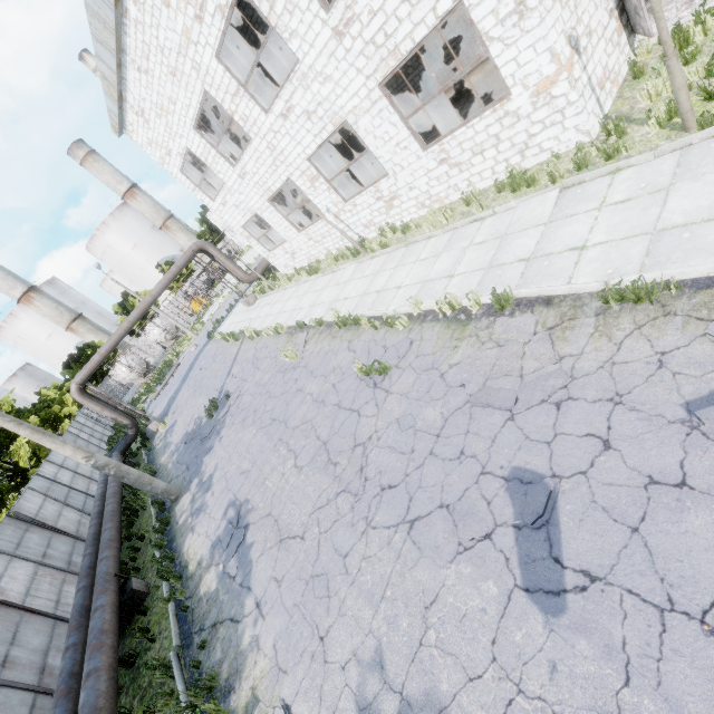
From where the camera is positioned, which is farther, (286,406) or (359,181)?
(359,181)

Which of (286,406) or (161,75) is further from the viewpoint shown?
(161,75)

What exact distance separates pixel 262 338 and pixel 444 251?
1100 centimetres

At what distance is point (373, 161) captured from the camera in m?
18.1

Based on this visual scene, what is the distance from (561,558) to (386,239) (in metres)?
11.2

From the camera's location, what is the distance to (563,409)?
4.76 meters

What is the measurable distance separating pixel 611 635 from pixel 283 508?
20.3 feet

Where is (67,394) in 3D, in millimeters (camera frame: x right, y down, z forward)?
(-40623, 5244, 50094)

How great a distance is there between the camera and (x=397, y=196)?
1255 centimetres

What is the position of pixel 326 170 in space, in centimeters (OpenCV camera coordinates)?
(-213, -1295, 2473)

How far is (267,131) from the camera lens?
13125 mm

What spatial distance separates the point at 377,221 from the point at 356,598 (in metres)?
12.7

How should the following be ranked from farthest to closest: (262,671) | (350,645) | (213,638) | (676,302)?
(213,638)
(262,671)
(350,645)
(676,302)

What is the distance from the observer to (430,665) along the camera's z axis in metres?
4.06

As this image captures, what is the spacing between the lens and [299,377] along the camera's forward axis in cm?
1169

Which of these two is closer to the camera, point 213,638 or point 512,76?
point 213,638

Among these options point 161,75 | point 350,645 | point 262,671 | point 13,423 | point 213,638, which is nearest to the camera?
point 350,645

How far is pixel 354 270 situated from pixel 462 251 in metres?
5.99

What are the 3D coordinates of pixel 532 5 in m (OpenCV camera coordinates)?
(3.30, -6.62, 6.71)

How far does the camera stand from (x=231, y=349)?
2158 centimetres

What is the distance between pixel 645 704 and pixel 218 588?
302 inches

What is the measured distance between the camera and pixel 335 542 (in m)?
6.21

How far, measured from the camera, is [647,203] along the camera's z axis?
5.86 meters
